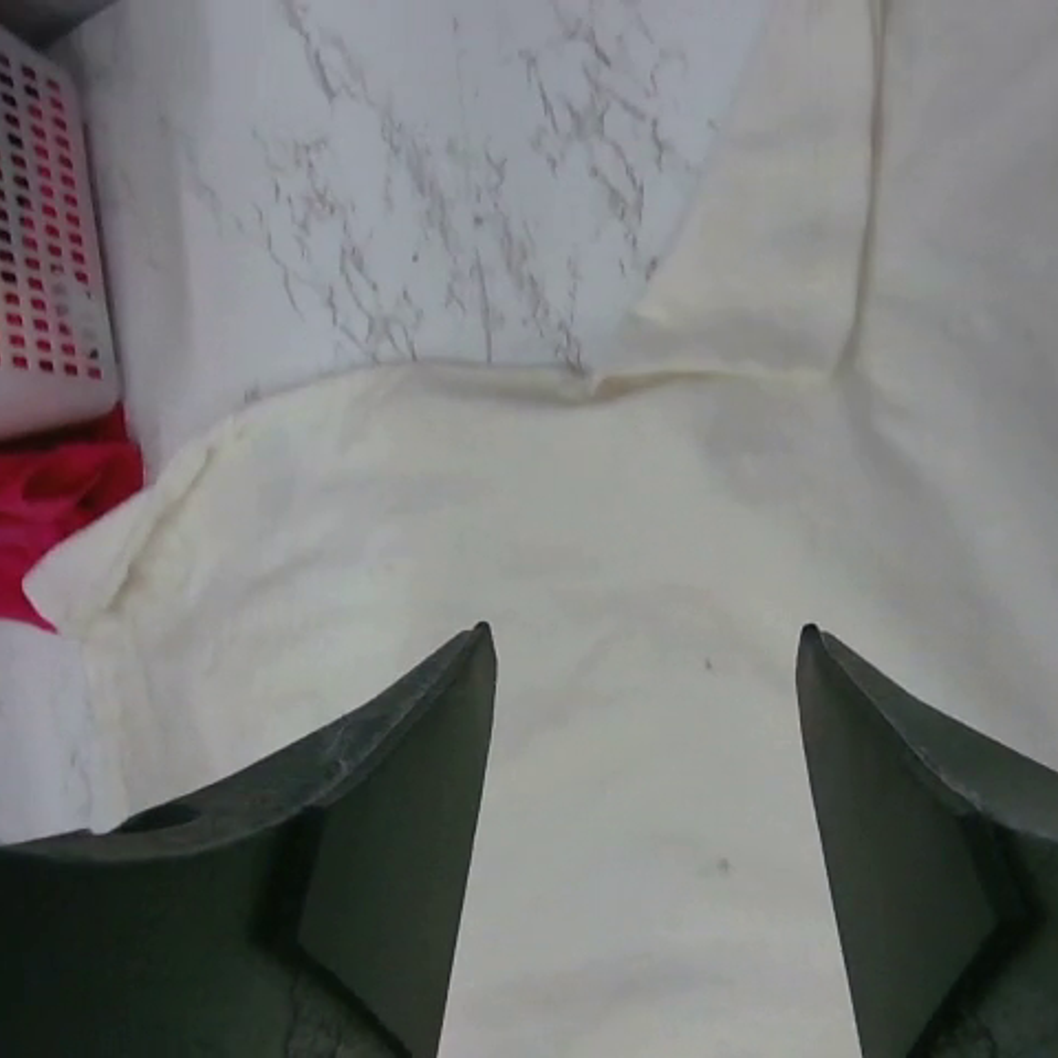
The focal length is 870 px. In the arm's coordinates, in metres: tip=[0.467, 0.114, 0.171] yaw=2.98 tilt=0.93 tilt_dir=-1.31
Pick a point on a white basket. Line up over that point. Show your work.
White basket: pixel (34, 362)
Where the gripper would land: (874, 575)
Offset right in the image ~ -0.403 m
Offset up in the image ~ 0.095 m
Image right, in the arm's axes = (cos(yaw), sin(yaw)) = (cos(2.98), sin(2.98)) = (-0.987, 0.161)
Image up, in the arm's axes = (-sin(yaw), cos(yaw)) = (-0.161, -0.987)
Move = offset right * image right + offset up * image up = -0.403 * (-0.987, 0.161) + 0.095 * (-0.161, -0.987) = (0.382, -0.159) m
Goal = tip + move = (0.467, 0.114) + (0.382, -0.159) = (0.849, -0.045) m
Length of the move = sqrt(0.382**2 + (-0.159)**2) = 0.414 m
Lined up to begin with (within 0.02 m)? 0.414 >= 0.02, so no
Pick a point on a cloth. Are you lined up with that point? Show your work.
Cloth: pixel (29, 494)
Where the gripper would land: (874, 575)
Offset right in the image ~ -0.408 m
Offset up in the image ~ 0.030 m
Image right, in the arm's axes = (cos(yaw), sin(yaw)) = (cos(2.98), sin(2.98)) = (-0.987, 0.161)
Image up, in the arm's axes = (-sin(yaw), cos(yaw)) = (-0.161, -0.987)
Move = offset right * image right + offset up * image up = -0.408 * (-0.987, 0.161) + 0.030 * (-0.161, -0.987) = (0.398, -0.095) m
Goal = tip + move = (0.467, 0.114) + (0.398, -0.095) = (0.865, 0.019) m
Length of the move = sqrt(0.398**2 + (-0.095)**2) = 0.409 m
Lined up (within 0.02 m)? 0.409 >= 0.02, so no
